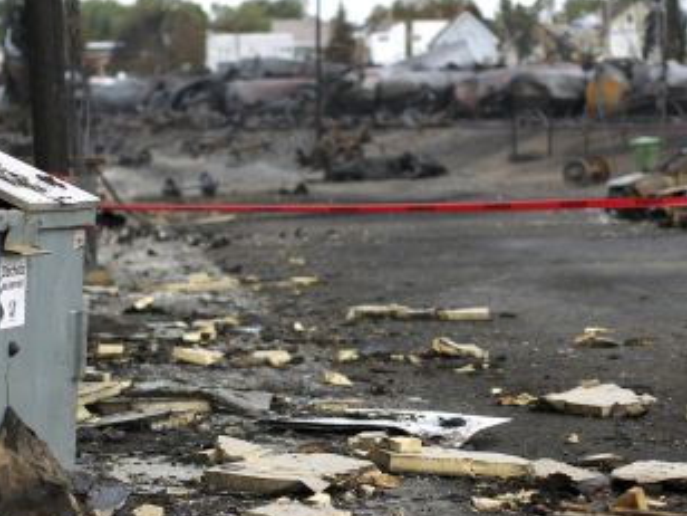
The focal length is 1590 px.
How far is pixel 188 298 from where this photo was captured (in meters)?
17.9

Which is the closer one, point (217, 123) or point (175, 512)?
point (175, 512)

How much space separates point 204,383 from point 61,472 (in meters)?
4.74

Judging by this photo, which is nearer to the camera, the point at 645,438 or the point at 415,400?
the point at 645,438

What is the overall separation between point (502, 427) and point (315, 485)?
2.48 metres

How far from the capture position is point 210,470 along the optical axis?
25.0 feet

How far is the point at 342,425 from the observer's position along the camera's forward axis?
29.8 feet

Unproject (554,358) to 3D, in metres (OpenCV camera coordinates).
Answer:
(1.69, 0.81, 12.80)

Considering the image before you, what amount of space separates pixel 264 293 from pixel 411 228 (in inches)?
446

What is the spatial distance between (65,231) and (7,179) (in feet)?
1.22

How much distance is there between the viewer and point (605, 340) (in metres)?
13.4

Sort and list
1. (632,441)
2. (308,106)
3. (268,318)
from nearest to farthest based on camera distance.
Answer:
(632,441)
(268,318)
(308,106)

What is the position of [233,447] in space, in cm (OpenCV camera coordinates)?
(-58, 99, 834)

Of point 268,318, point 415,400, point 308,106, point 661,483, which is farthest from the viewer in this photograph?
point 308,106

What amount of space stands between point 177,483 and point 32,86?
262 inches

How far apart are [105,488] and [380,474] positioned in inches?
53.1

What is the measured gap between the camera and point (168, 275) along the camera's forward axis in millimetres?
21393

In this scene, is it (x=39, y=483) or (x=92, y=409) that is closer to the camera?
(x=39, y=483)

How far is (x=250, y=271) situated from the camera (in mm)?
22394

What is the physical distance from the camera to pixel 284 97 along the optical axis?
247ft

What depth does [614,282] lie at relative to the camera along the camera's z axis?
62.2ft

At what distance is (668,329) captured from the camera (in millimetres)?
14452

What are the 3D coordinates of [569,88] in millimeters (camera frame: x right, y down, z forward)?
(8638, -6468, 60584)
